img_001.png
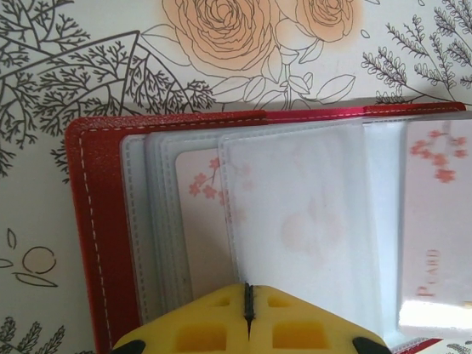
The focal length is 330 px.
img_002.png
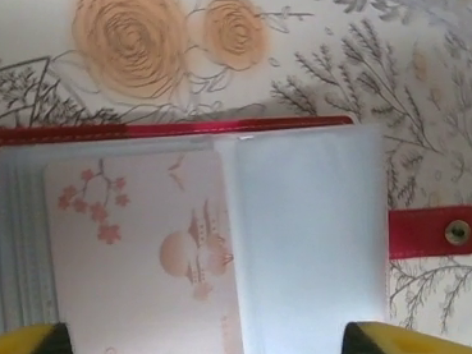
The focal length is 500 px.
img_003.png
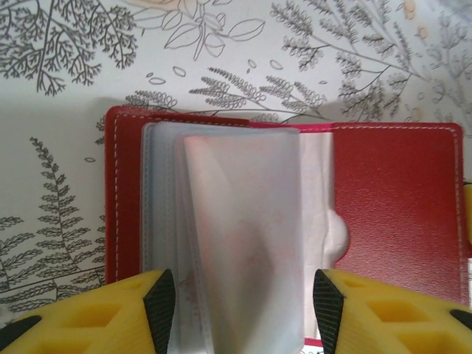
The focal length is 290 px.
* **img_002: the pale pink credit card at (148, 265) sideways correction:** 1.5cm to the left.
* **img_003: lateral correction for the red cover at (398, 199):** Right.
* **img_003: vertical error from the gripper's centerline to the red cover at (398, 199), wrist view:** 0.7cm up.
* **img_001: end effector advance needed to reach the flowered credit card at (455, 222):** 2.7cm.
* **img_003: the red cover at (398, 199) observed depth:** 12.8cm.
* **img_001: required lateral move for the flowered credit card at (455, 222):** Right.
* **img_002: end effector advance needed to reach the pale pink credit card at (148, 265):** 4.3cm.
